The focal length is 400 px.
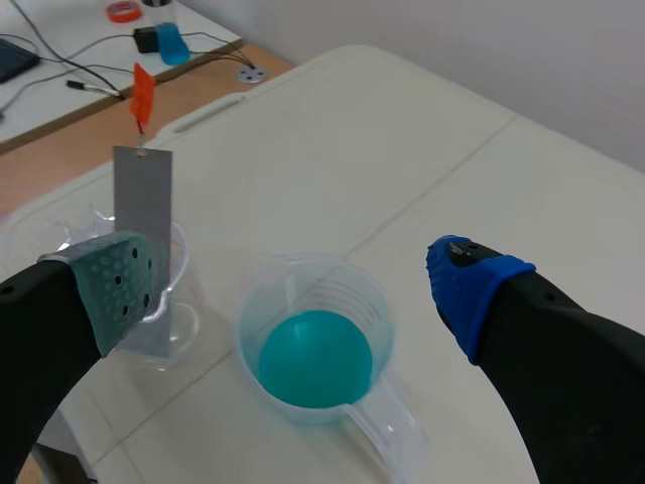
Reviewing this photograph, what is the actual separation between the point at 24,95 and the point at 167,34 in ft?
1.112

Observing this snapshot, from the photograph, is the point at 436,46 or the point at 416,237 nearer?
the point at 416,237

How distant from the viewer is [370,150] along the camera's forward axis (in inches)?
17.50

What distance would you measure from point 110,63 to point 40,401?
1.071m

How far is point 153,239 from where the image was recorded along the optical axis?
10.75 inches

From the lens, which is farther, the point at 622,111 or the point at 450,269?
the point at 622,111

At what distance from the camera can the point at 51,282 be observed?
8.4cm

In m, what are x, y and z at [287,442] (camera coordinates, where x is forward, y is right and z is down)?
(0.270, -0.028, 0.139)

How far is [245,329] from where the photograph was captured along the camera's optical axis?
319 millimetres

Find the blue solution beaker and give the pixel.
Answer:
(314, 357)

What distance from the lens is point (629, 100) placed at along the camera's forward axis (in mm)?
494

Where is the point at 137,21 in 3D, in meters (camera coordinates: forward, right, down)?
(1.053, -0.517, -0.591)

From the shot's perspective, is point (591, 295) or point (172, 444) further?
point (591, 295)

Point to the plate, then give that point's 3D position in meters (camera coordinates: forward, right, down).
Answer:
(142, 216), at (0.270, -0.128, -0.016)

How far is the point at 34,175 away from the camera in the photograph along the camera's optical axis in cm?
72.5

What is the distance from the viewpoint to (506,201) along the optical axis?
1.307ft

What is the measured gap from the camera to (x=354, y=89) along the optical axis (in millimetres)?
514

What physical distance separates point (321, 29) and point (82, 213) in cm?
64.6

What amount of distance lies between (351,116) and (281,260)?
0.722ft
